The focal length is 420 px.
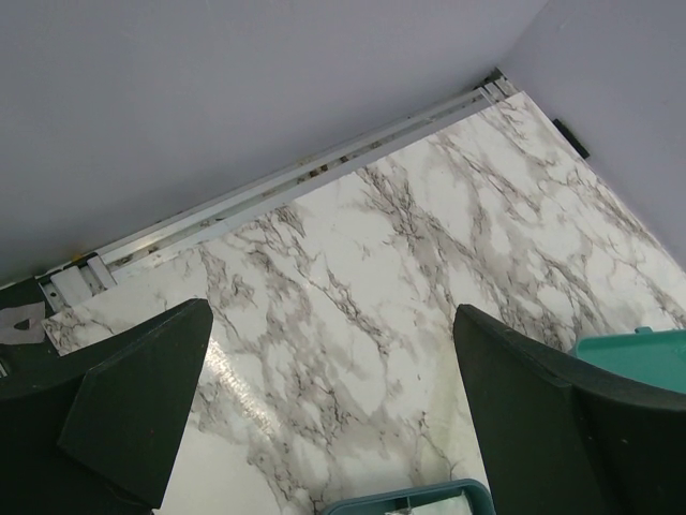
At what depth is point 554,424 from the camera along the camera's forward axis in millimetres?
77

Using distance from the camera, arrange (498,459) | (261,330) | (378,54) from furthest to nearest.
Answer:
(378,54) > (261,330) > (498,459)

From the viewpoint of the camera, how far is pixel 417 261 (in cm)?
46.1

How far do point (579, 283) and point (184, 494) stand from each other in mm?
495

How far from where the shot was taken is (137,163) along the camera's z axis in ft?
1.094

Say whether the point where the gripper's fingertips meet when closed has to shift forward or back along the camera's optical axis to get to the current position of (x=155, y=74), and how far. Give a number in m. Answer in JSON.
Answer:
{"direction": "forward", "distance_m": 0.125}

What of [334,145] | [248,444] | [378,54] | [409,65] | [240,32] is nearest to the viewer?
[240,32]

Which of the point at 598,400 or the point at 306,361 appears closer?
the point at 598,400

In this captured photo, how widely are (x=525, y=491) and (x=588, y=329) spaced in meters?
0.491

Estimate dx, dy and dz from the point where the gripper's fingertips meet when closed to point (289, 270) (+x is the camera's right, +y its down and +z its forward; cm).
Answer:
(-4.8, -1.1, 25.6)

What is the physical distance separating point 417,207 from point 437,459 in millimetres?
268

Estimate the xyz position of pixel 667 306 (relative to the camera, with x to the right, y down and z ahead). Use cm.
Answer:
(44.4, 6.0, 57.4)

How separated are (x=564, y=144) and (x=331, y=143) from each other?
38.0 centimetres

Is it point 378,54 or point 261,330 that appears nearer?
point 261,330

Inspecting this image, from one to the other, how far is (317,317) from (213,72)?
0.222 m

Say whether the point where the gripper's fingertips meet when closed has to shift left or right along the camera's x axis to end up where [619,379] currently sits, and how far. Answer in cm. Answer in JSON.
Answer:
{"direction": "right", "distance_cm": 6.1}

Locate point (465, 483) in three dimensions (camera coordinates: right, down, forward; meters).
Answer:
(0.103, 0.189, 0.357)

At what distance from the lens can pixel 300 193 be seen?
1.483ft

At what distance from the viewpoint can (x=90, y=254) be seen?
369 mm

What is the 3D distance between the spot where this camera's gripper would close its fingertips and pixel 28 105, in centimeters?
22.2

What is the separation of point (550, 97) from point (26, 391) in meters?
0.753

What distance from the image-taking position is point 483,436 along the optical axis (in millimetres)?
115

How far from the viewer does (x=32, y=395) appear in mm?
68

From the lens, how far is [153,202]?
15.30 inches

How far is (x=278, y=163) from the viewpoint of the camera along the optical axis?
0.476m

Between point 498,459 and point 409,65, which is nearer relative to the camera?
point 498,459

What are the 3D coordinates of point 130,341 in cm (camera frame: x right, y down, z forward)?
(-5.3, 1.9, 10.3)
